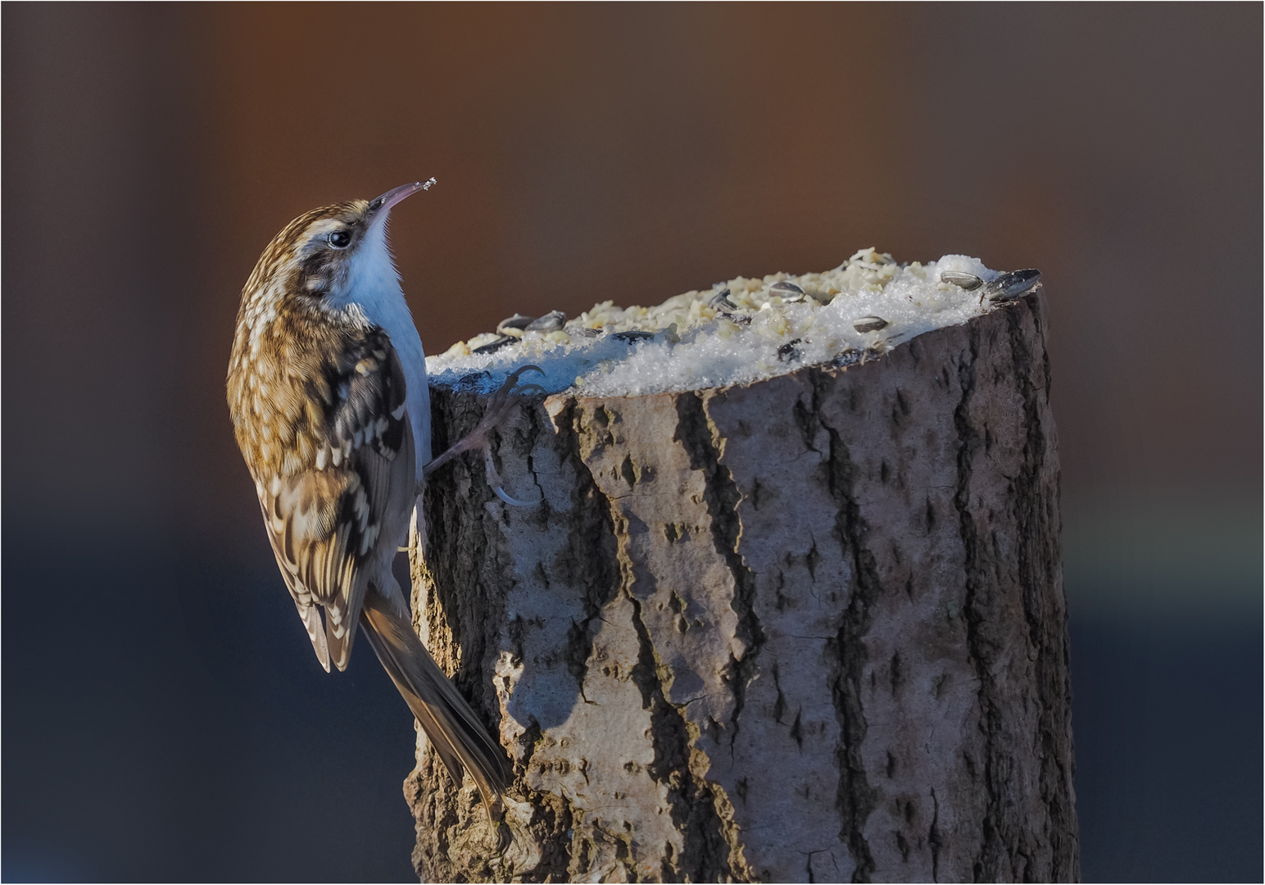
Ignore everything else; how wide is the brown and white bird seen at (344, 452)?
Roughly 3.3cm.
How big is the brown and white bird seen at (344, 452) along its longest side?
Roughly 11.2cm.
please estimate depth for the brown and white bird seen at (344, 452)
Roughly 22.4cm.
